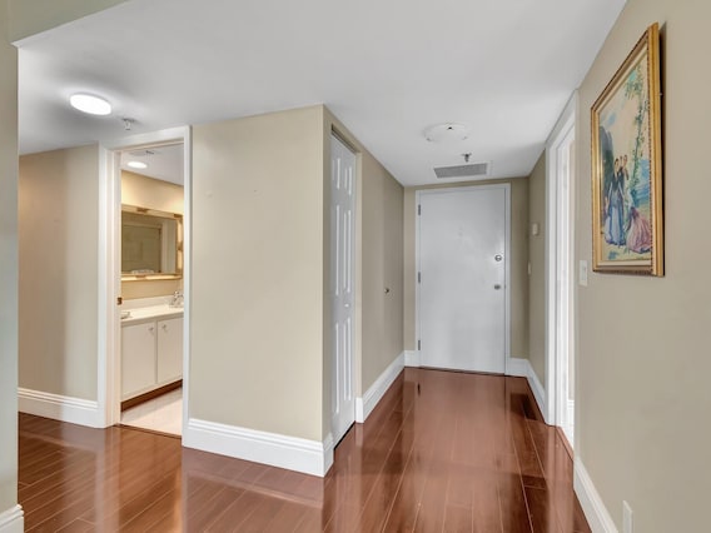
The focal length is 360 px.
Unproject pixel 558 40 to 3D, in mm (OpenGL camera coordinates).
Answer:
(859, 957, -1537)

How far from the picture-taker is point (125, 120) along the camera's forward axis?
230cm

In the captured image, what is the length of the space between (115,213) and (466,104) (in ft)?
8.74

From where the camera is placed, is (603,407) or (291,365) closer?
(603,407)

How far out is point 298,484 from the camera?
79.3 inches

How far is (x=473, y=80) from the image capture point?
186cm

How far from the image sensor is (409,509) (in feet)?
5.98

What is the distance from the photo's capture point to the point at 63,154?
9.21 ft

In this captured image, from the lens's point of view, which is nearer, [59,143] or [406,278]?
[59,143]

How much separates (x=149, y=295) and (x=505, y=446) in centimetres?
363

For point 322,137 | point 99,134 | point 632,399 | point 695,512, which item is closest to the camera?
point 695,512

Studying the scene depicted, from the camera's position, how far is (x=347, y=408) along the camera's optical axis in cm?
267

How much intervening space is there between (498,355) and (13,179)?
4.30 metres

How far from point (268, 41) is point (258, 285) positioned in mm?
1329

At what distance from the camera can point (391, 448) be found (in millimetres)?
2437

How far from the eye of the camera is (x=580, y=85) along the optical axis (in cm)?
193

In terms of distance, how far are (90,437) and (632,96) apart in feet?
12.0

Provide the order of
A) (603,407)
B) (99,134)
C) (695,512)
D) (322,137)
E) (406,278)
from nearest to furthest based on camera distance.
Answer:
(695,512) < (603,407) < (322,137) < (99,134) < (406,278)

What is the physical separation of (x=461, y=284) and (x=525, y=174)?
1.38 meters

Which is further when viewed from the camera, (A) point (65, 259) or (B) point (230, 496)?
(A) point (65, 259)

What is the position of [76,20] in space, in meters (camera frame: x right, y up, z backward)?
(-1.11, 0.98, -1.38)

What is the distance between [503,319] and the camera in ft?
13.3

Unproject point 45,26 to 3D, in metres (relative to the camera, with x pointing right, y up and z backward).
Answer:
(-1.28, 0.99, -1.42)
